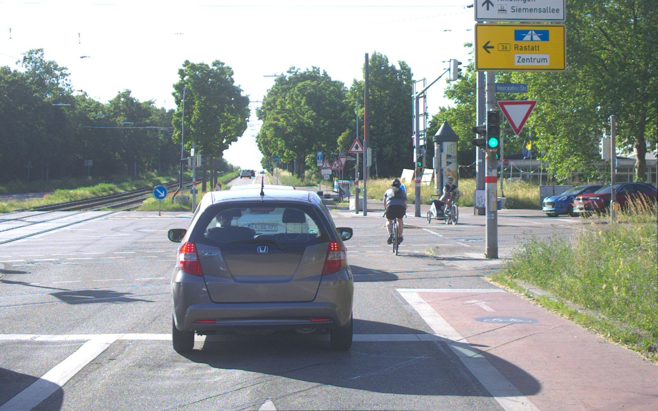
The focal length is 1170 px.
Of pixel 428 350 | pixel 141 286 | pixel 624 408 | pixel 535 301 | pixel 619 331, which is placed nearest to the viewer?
pixel 624 408

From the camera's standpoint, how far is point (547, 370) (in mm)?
10132

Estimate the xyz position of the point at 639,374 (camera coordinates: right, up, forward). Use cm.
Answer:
(266, -147, 1000)

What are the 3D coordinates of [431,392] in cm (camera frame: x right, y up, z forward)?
(81, -146, 903)

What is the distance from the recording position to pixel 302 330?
10108mm

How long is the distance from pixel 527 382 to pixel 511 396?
74 centimetres

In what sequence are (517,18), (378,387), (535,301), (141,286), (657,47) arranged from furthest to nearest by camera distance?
1. (657,47)
2. (517,18)
3. (141,286)
4. (535,301)
5. (378,387)

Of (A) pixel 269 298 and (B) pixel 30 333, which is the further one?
(B) pixel 30 333

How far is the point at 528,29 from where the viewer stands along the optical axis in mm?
24837

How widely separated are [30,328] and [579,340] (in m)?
5.96

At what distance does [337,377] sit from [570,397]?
76.8 inches

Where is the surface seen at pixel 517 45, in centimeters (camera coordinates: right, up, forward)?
(402, 328, 2481)

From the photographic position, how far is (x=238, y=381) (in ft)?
31.2

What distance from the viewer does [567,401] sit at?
8729 mm

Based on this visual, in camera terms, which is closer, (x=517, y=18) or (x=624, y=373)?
(x=624, y=373)

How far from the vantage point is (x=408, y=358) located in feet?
36.0

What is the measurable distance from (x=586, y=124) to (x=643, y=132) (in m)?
4.23

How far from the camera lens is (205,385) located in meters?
9.30

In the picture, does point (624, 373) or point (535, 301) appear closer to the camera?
point (624, 373)

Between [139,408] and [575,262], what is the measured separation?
9.81 metres

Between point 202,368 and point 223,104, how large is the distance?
2614 inches

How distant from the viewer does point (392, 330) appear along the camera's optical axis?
12.9 m

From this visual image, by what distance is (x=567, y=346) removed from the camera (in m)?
11.7
